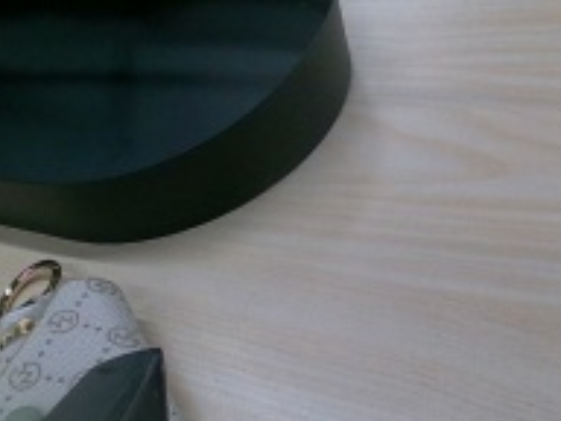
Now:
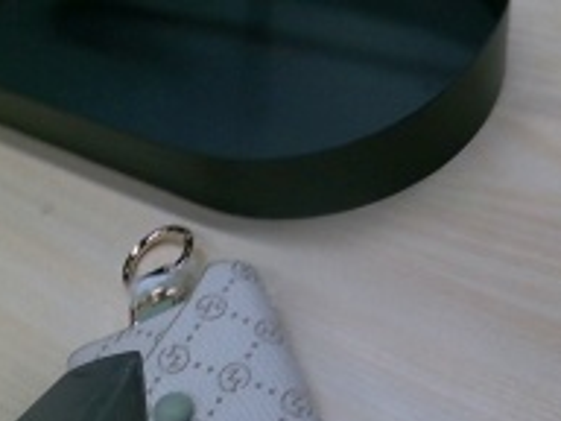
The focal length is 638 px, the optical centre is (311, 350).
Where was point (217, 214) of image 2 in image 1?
[88, 246]
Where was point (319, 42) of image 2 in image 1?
[180, 76]
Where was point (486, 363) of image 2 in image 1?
[349, 338]
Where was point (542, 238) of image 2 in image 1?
[394, 214]
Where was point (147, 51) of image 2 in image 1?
[21, 110]
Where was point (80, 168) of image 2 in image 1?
out of view
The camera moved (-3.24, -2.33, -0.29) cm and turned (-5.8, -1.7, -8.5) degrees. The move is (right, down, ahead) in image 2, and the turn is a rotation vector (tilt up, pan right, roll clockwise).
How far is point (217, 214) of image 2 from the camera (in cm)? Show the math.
Match in image 1: (88, 246)
Lens distortion: small
Corrected for the turn = (88, 246) rotated by (5.8, 1.7, 8.5) degrees = (127, 149)
Parallax in x = 127 - 217 = -90 px
Pixels from centre = 127 - 311 = -184 px
Depth = (focal length * move right - pixels from centre * move ahead) / parallax = (638 * (-3.24) - (-184) * (-0.29)) / (-90) = (-2067.12 - 53.36) / (-90) = -2120.48 / (-90) = 23.6 cm
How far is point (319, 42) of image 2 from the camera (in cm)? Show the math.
Match in image 1: (180, 76)
Lens distortion: small
Corrected for the turn = (180, 76) rotated by (5.8, 1.7, 8.5) degrees = (242, -19)
Parallax in x = 242 - 319 = -77 px
Pixels from centre = 242 - 311 = -69 px
Depth = (focal length * move right - pixels from centre * move ahead) / parallax = (638 * (-3.24) - (-69) * (-0.29)) / (-77) = (-2067.12 - 20.01) / (-77) = -2087.13 / (-77) = 27.1 cm
